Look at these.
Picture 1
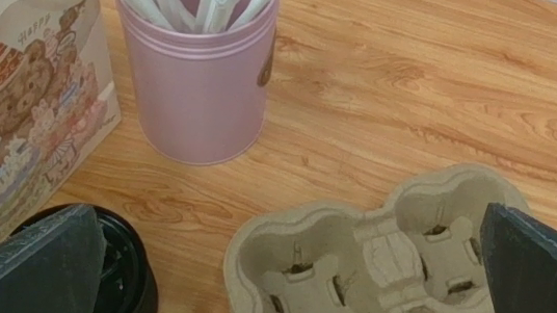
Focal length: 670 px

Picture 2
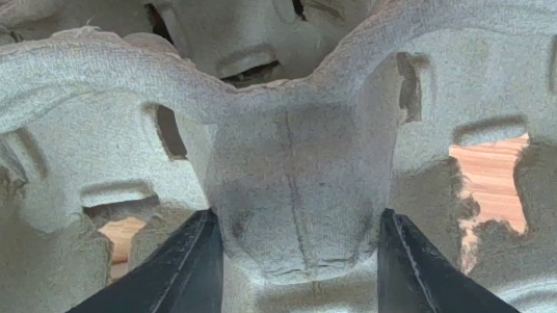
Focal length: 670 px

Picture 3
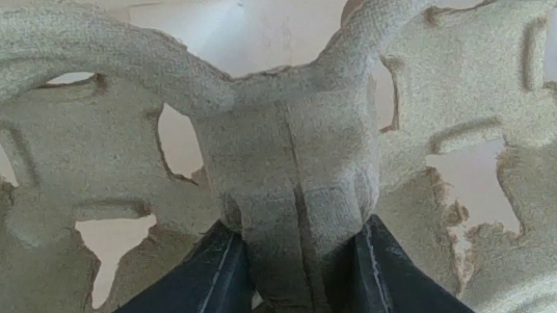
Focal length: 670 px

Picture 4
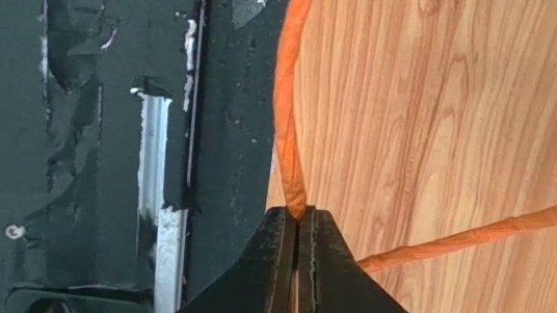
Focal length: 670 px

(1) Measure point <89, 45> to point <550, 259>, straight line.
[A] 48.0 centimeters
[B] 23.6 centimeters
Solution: B
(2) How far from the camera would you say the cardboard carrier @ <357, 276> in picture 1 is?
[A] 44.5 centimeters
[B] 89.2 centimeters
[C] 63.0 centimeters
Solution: A
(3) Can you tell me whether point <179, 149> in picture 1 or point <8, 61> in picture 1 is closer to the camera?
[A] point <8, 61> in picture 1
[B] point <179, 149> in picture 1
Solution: A
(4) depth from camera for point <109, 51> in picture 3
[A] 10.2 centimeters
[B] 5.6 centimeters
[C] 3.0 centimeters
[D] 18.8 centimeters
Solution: A
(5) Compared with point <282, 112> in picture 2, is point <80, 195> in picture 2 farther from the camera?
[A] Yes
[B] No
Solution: A
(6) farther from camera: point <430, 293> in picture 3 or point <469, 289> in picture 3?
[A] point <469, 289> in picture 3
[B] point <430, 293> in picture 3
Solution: A
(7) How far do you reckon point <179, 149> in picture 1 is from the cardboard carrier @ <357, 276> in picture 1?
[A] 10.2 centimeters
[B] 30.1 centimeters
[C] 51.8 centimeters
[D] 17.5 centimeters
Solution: D
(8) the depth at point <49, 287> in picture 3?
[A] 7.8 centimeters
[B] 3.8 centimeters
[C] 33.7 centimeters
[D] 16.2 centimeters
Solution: D
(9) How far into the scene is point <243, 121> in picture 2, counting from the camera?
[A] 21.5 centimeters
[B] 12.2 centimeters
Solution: B
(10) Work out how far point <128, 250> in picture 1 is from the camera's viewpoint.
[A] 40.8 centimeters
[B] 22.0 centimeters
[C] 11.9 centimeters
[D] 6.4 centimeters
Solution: A
